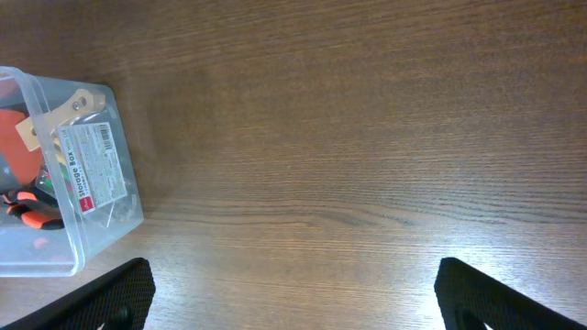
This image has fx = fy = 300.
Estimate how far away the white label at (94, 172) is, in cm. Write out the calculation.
Real span ≈ 7.9 cm
Edge pixels: (82, 124), (103, 204)
Apparent span = √((103 - 82)² + (204 - 124)²) = 83 px
Depth = focal length · real span / apparent span = 300 · 7.9 / 83 = 28.6 cm
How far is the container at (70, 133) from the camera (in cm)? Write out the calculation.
Real span ≈ 17.7 cm
Edge pixels: (71, 82), (71, 274)
Apparent span = 274 - 82 = 192 px
Depth = focal length · real span / apparent span = 300 · 17.7 / 192 = 27.7 cm
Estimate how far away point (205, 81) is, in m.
0.303
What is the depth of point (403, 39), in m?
0.252
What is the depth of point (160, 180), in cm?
34.2
